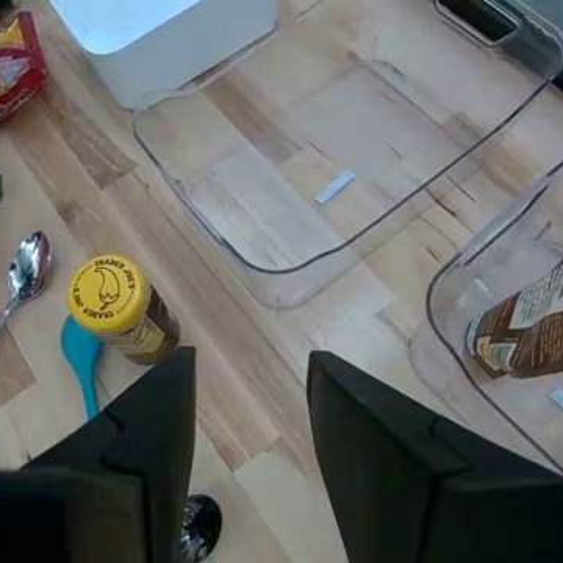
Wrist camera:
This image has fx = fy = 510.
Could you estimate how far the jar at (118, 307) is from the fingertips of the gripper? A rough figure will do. 199 millimeters.
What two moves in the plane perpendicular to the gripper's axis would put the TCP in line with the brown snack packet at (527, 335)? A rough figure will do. 174 millimeters right; 74 millimeters down.
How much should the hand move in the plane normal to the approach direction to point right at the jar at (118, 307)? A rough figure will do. 63 millimeters left; 61 millimeters down.
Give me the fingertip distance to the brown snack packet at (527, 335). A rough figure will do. 252 millimeters.
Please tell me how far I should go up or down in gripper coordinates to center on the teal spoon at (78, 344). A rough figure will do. 128 millimeters down.
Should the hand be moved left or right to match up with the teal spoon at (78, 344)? Left.
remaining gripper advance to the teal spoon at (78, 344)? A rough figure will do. 260 millimeters.
